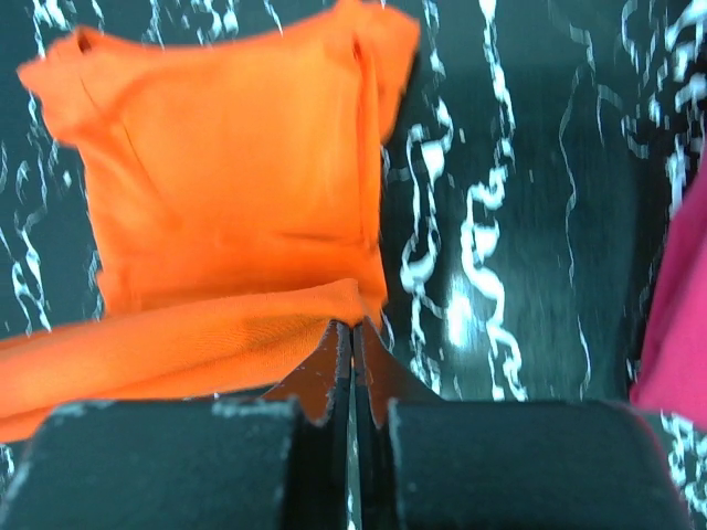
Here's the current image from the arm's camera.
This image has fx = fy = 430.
the magenta t-shirt near (676,331)/the point at (72,234) closer to camera	magenta t-shirt near (676,331)
measured distance the point at (568,109) to the magenta t-shirt near (676,331) (cm)	14
Euclidean distance the point at (213,160) to the point at (441,311) (cm)	18
depth reading for the point at (40,195) (cm)	32
